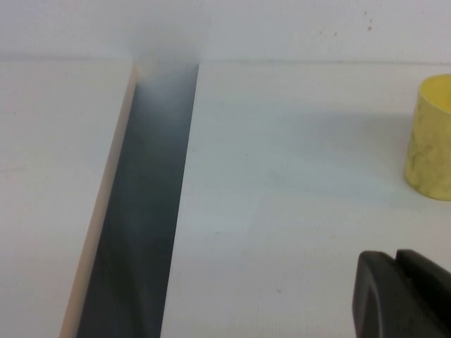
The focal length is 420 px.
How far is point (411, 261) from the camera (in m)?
0.10
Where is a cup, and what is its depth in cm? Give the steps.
Location: (430, 137)
Endpoints: (427, 78), (427, 196)
Size in the image = 196 - 78 = 118 px
Real size: about 9.8 cm
Distance = focal length * real size / size in the image = 420 * 9.8 / 118 = 34.9 cm
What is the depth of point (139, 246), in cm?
78.9
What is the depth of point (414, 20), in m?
0.54
